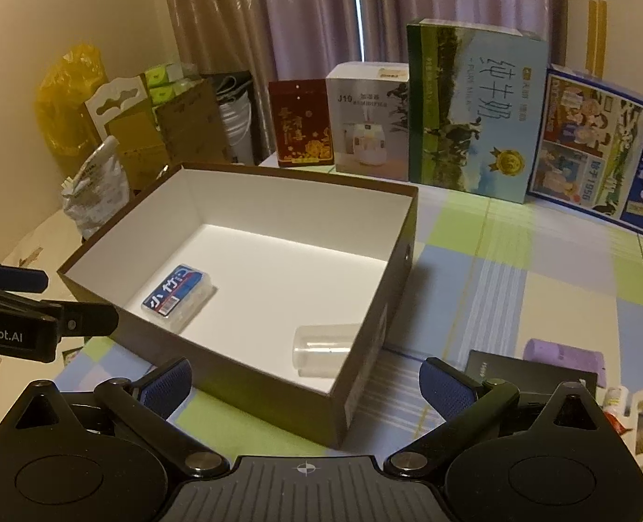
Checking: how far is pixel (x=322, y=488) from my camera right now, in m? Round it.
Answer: 0.05 m
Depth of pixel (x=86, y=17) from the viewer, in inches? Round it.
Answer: 42 in
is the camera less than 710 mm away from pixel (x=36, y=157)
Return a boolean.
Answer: false
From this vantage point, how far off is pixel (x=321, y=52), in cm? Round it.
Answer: 137 cm
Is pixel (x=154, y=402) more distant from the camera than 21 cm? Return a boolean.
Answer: false
